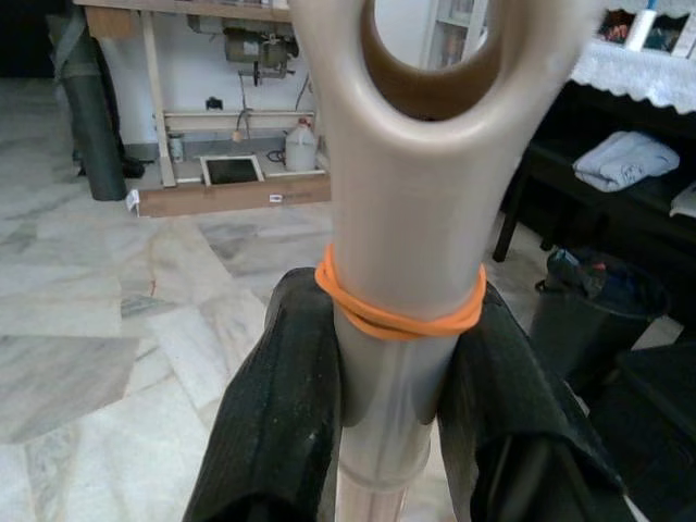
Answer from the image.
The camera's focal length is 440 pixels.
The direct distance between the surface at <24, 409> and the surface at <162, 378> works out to 27.8 centimetres.
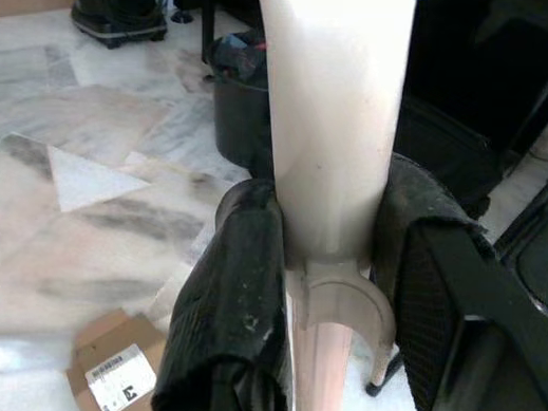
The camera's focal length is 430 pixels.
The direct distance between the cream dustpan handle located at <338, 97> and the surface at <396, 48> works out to 1.1 centimetres.
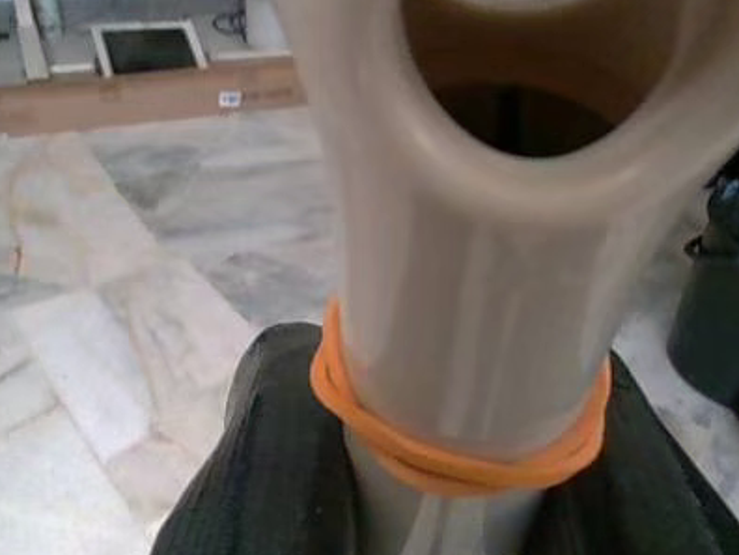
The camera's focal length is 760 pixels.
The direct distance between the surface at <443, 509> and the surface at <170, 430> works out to 104.2 centimetres.
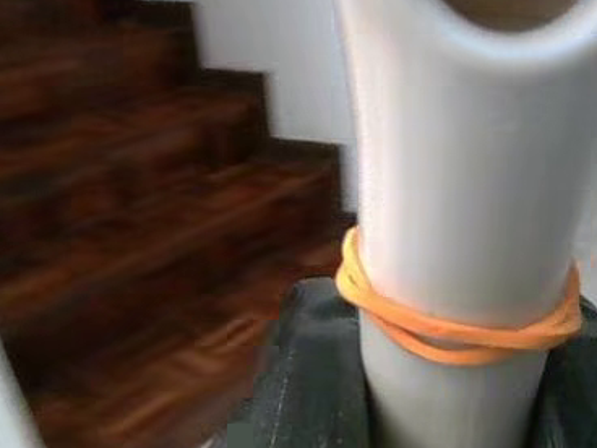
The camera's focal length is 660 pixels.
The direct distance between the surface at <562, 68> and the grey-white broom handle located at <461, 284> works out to 2.8 centimetres.
